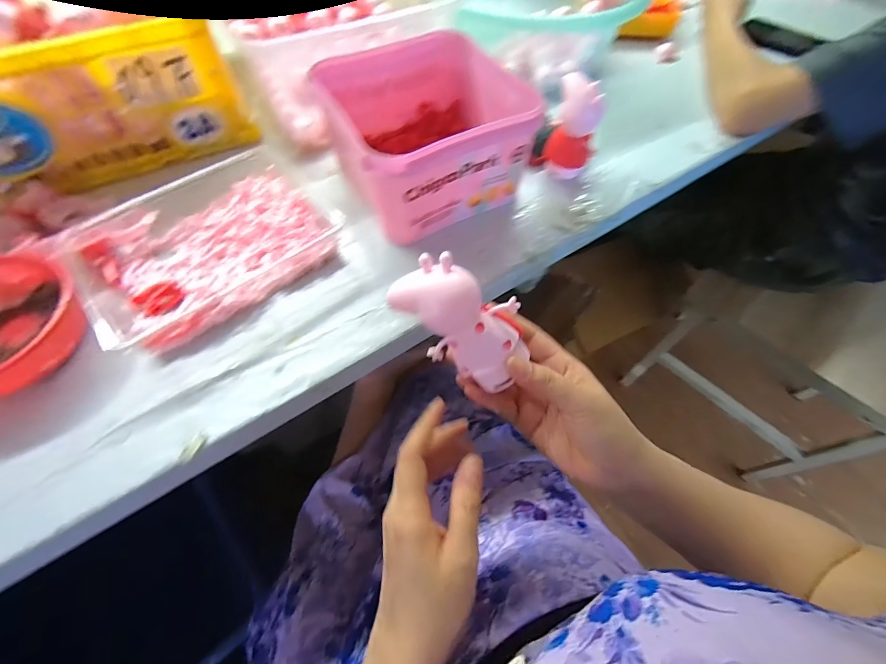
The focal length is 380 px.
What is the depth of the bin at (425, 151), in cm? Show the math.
Edges: (345, 175), (537, 91)
Real size ≈ 23.6 cm
Size in the image = √((537 − 345)² + (175 − 91)²) = 210 px
Distance from the camera = focal length × real size / size in the image = 380 × 23.6 / 210 = 42.7 cm
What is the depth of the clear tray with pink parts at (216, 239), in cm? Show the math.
Edges: (92, 328), (337, 214)
Real size ≈ 27.9 cm
Size in the image = √((337 − 92)² + (328 − 214)²) = 270 px
Distance from the camera = focal length × real size / size in the image = 380 × 27.9 / 270 = 39.3 cm
